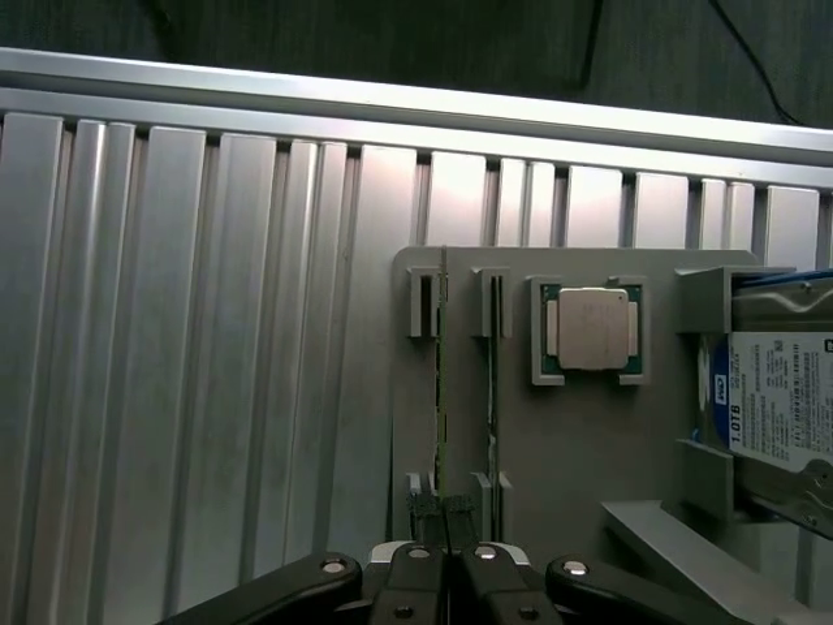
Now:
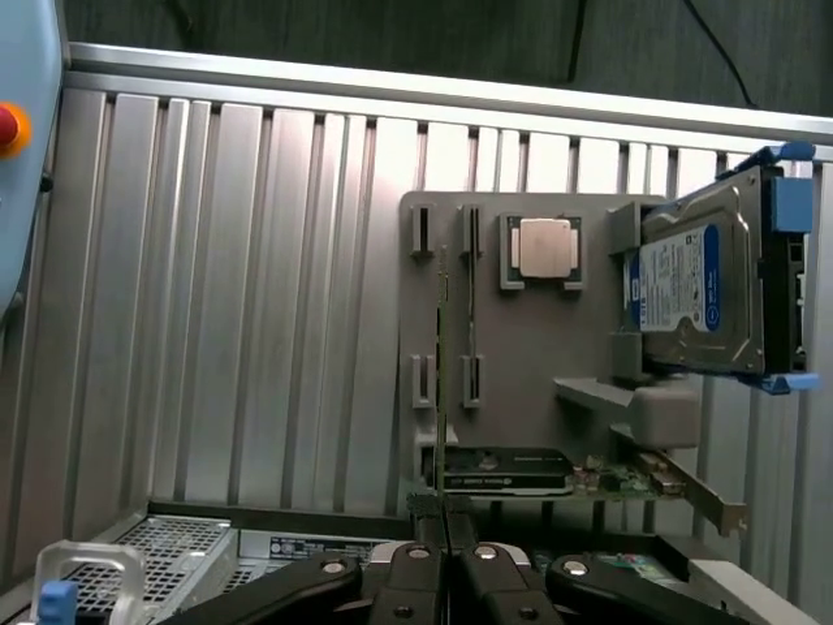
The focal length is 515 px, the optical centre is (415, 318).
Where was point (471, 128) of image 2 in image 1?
[490, 159]
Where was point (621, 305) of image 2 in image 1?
[694, 403]
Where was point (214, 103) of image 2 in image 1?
[139, 126]
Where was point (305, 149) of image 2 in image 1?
[264, 186]
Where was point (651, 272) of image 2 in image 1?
[751, 373]
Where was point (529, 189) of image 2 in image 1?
[568, 243]
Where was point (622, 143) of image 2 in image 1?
[693, 179]
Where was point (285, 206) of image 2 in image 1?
[237, 266]
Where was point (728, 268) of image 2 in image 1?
out of view
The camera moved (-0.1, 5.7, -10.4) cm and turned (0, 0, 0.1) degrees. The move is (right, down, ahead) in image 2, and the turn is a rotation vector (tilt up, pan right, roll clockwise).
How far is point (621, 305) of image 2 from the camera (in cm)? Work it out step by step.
Match in image 1: (694, 403)
Lens distortion: small
Without the rotation = (694, 403) rotated by (0, 0, -0.1) degrees = (694, 403)
Disparity in y = 403 − 305 = 98 px
Pixels from centre = 403 − 318 = 85 px
Depth = (focal length × move down − pixels from centre × move ahead) / disparity = (515 × 5.7 − 85 × (-10.4)) / 98 = (2935.5 − (-884)) / 98 = 3819.5 / 98 = 39.0 cm
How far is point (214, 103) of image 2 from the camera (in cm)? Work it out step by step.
Match in image 1: (139, 126)
Lens distortion: small
Without the rotation = (139, 126) rotated by (0, 0, -0.1) degrees = (139, 126)
Disparity in x = 139 − 214 = -75 px
Pixels from centre = 139 − 415 = -276 px
Depth = (focal length × move right − pixels from centre × move ahead) / disparity = (515 × (-0.1) − (-276) × (-10.4)) / (-75) = (-51.5 − 2870.4) / (-75) = -2921.9 / (-75) = 39.0 cm
